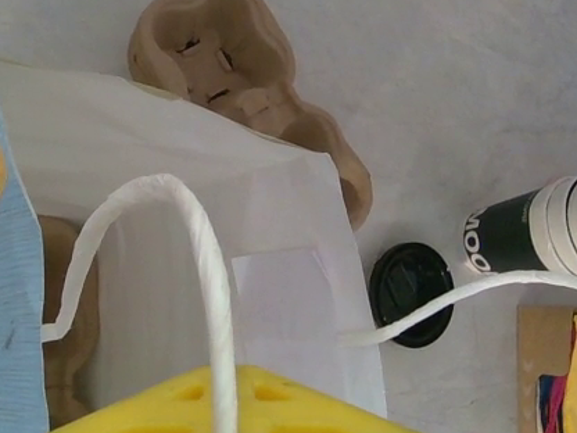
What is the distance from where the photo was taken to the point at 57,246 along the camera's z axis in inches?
13.67

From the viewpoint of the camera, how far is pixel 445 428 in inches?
20.13

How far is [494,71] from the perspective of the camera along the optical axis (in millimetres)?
616

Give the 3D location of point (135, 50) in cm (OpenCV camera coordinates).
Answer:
(-10.6, -11.5, 36.3)

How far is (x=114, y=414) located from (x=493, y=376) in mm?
535

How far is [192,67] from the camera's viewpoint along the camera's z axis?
40.8 cm

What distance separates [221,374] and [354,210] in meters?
0.342

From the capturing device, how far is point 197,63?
41.2 cm

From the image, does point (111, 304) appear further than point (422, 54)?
No

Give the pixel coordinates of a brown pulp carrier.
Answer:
[60, 299]

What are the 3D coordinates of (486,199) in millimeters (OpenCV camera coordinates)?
(199, -18, 579)

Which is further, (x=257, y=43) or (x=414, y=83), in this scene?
(x=414, y=83)

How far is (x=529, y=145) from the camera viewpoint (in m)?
0.621

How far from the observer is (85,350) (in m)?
0.349

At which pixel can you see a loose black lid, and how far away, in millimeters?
(409, 294), 505 millimeters

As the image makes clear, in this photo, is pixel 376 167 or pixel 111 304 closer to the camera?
pixel 111 304

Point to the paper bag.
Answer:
(247, 215)

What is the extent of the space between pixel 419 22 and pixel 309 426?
0.572 meters

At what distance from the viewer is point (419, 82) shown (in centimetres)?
56.4

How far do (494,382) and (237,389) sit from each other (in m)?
0.526
